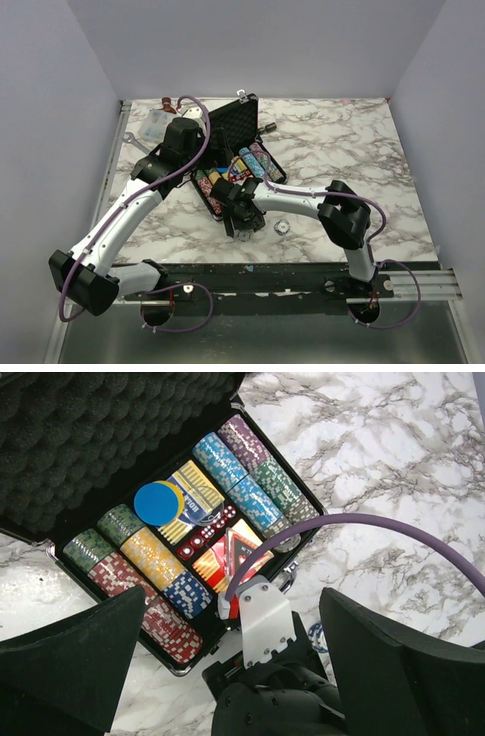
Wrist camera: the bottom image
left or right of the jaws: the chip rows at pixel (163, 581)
left

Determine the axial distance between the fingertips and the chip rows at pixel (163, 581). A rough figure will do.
approximately 11 cm

